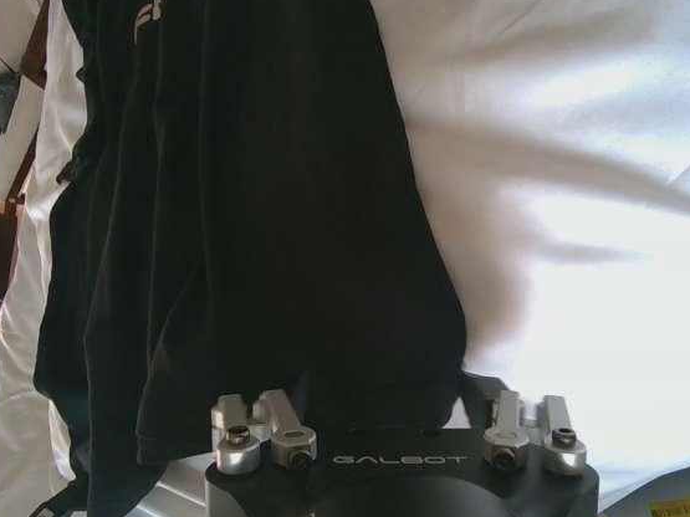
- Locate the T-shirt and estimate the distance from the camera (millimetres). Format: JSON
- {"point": [267, 196], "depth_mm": 272}
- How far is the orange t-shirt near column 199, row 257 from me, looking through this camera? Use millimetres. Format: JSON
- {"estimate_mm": null}
